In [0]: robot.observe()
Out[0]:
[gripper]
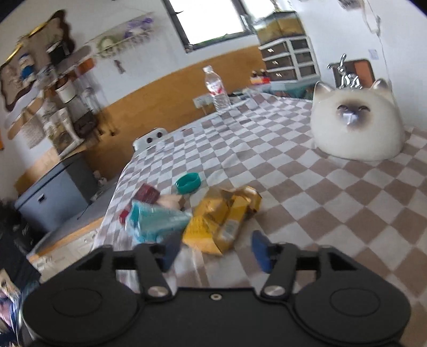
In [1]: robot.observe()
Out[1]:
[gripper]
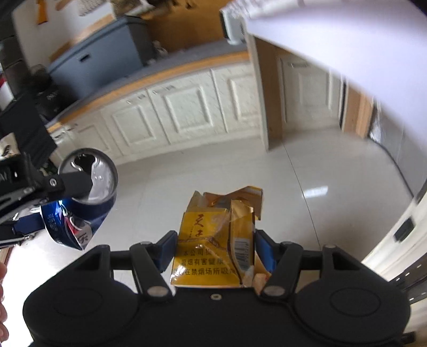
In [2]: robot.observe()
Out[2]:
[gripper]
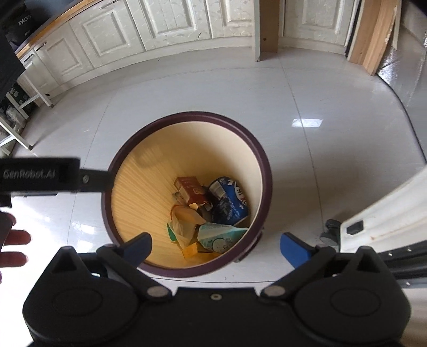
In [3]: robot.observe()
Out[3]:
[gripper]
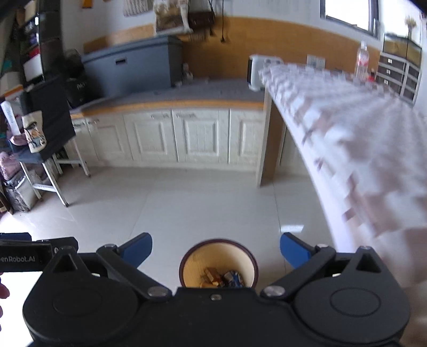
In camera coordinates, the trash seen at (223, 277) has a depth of 70.1cm.
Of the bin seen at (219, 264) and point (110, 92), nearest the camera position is the bin seen at (219, 264).
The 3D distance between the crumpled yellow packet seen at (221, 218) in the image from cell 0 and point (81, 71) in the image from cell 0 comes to 163.8cm.
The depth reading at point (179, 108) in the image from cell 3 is 108.0cm.
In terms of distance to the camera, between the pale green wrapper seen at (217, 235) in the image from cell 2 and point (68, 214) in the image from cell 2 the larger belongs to point (68, 214) in the image from cell 2.
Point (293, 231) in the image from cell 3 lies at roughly 95.9cm from the camera.
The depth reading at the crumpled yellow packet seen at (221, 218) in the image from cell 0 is 21.8cm.
